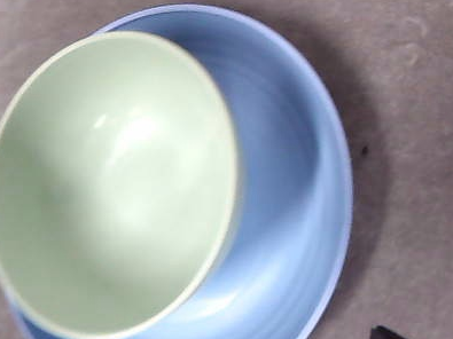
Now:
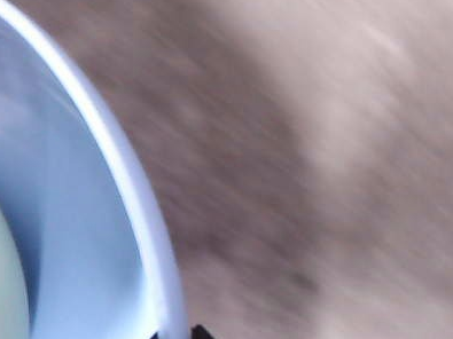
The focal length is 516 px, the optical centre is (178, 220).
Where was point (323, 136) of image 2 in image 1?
[371, 67]
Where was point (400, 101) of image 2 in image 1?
[412, 47]
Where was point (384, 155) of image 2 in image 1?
[403, 74]
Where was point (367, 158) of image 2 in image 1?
[394, 76]
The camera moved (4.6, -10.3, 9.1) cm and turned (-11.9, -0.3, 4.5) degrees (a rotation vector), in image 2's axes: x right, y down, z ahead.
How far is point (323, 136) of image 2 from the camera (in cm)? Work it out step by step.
In image 1: (371, 67)
Lens distortion: small
Corrected for the turn = (371, 67) rotated by (11.9, 0.3, -4.5) degrees = (374, -77)
Shift in y = -77 - 136 = -213 px
Pixels from centre = -77 - 220 = -297 px
Depth = (focal length * move down - pixels from centre * move ahead) / shift = (516 * (-10.3) - (-297) * 9.1) / (-213) = (-5314.8 - (-2702.7)) / (-213) = -2612.1 / (-213) = 12.3 cm
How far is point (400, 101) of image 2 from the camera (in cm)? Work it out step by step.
In image 1: (412, 47)
Lens distortion: small
Corrected for the turn = (412, 47) rotated by (11.9, 0.3, -4.5) degrees = (420, -105)
Shift in y = -105 - 101 = -206 px
Pixels from centre = -105 - 220 = -325 px
Depth = (focal length * move down - pixels from centre * move ahead) / shift = (516 * (-10.3) - (-325) * 9.1) / (-206) = (-5314.8 - (-2957.5)) / (-206) = -2357.3 / (-206) = 11.4 cm
